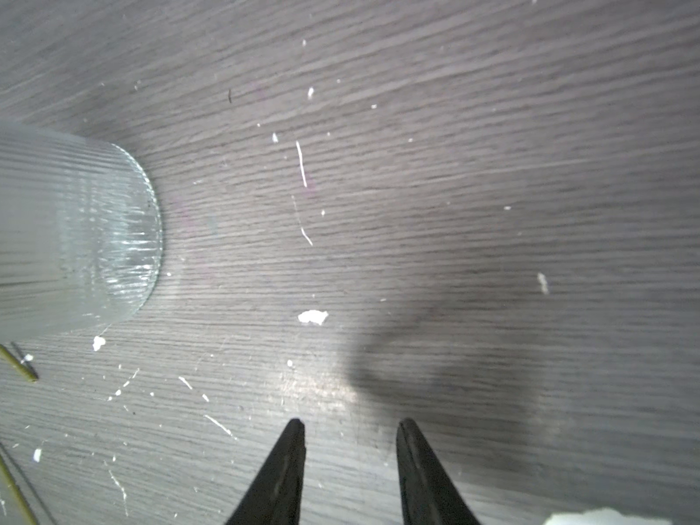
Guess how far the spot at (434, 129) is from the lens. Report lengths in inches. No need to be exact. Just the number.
4
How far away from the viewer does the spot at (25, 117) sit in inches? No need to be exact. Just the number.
7
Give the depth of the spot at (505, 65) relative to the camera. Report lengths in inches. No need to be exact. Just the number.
4
